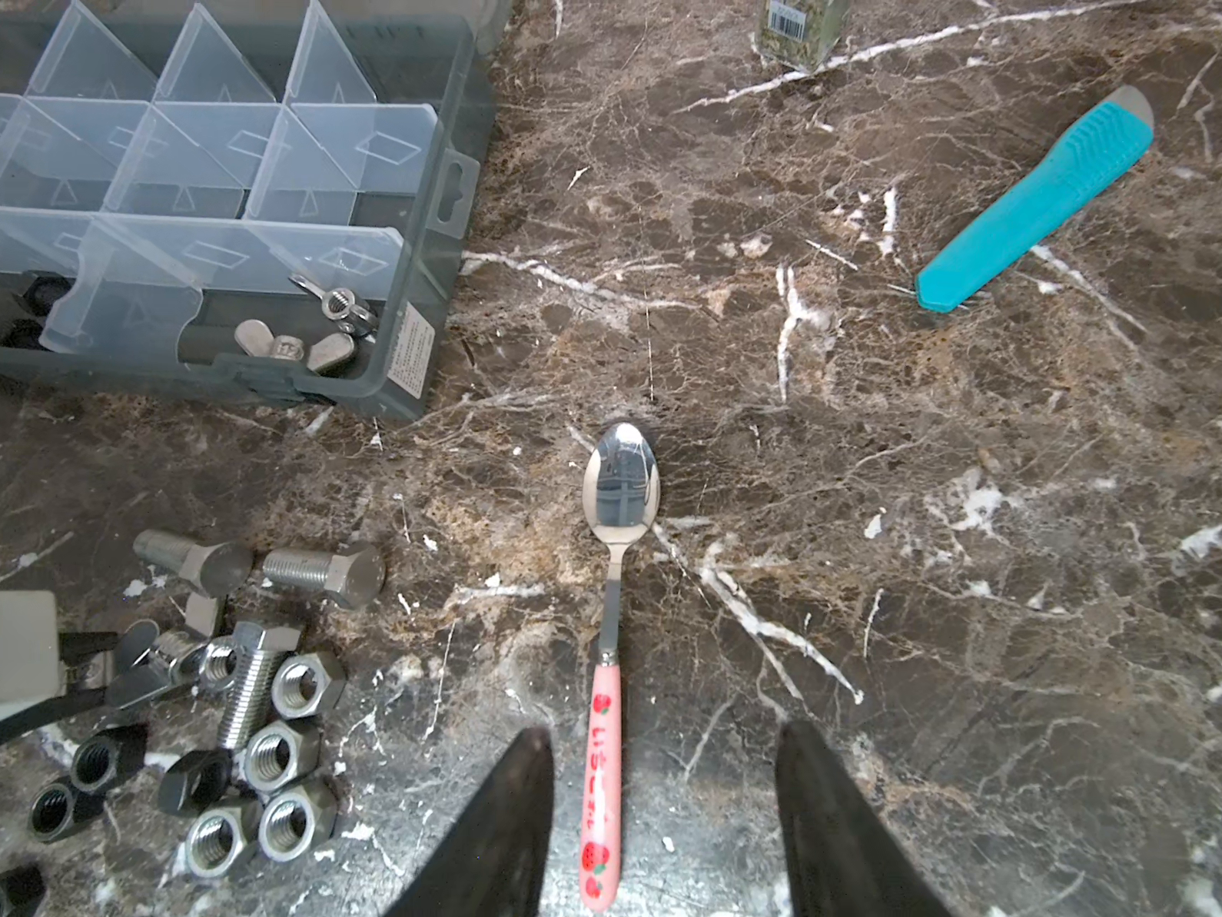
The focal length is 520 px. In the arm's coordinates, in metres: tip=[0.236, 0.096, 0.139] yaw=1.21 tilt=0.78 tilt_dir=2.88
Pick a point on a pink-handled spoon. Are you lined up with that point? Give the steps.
Pink-handled spoon: pixel (618, 494)
Going straight down, the gripper lands at: (694, 684)
Gap right in the picture ≈ -0.030 m
Gap up in the picture ≈ 0.073 m
Picture right, in the arm's axes = (cos(yaw), sin(yaw)) = (cos(1.21), sin(1.21)) = (0.353, 0.936)
Picture up, in the arm's axes = (-sin(yaw), cos(yaw)) = (-0.936, 0.353)
Move = gap right × picture right + gap up × picture up = -0.030 × (0.353, 0.936) + 0.073 × (-0.936, 0.353) = (-0.079, -0.002) m
Goal = tip + move = (0.236, 0.096) + (-0.079, -0.002) = (0.157, 0.094) m
Distance to move = √((-0.079)² + (-0.002)²) = 0.079 m
Lined up (within 0.02 m)? 0.079 ≥ 0.02, so no
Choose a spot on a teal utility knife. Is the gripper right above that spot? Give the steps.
Teal utility knife: pixel (1038, 201)
Going straight down, the gripper lands at: (694, 684)
Gap right in the picture ≈ 0.174 m
Gap up in the picture ≈ 0.208 m
Picture right, in the arm's axes = (cos(yaw), sin(yaw)) = (cos(1.21), sin(1.21)) = (0.353, 0.936)
Picture up, in the arm's axes = (-sin(yaw), cos(yaw)) = (-0.936, 0.353)
Move = gap right × picture right + gap up × picture up = 0.174 × (0.353, 0.936) + 0.208 × (-0.936, 0.353) = (-0.133, 0.236) m
Goal = tip + move = (0.236, 0.096) + (-0.133, 0.236) = (0.103, 0.332) m
Distance to move = √((-0.133)² + 0.236²) = 0.271 m
Lined up (within 0.02 m)? 0.271 ≥ 0.02, so no
